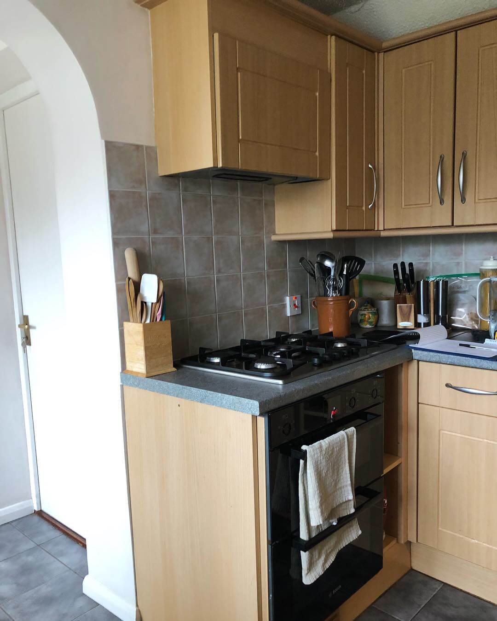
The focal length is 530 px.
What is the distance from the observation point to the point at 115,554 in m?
1.94

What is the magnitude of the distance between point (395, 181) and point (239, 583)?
1.70m

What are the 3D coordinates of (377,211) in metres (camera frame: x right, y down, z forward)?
(0.58, -0.44, 2.36)

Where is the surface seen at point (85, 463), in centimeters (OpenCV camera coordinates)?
(-63, 59, 203)

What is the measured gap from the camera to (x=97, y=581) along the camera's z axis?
2045 millimetres

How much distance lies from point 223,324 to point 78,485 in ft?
3.36

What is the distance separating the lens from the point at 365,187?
2.29 metres

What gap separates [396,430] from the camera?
2.07m

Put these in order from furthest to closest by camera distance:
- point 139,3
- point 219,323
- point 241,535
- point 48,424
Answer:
point 48,424 > point 219,323 > point 139,3 > point 241,535

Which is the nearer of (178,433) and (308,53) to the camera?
(178,433)

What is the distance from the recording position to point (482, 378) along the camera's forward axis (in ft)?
6.03

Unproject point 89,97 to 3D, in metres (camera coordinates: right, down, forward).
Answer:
(-0.50, -0.68, 1.67)

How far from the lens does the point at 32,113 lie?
7.75ft

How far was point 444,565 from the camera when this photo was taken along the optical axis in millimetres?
2070

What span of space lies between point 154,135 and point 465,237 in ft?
4.86

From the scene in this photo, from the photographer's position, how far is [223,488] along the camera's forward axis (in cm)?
152

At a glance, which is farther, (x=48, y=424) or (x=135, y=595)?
(x=48, y=424)

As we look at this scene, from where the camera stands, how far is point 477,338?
2.16 m

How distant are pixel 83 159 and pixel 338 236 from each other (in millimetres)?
1030

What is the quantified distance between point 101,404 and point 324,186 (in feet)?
3.99

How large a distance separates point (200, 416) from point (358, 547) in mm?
732

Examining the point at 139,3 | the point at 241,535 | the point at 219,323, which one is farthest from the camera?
the point at 219,323

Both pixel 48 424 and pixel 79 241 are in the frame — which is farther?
pixel 48 424
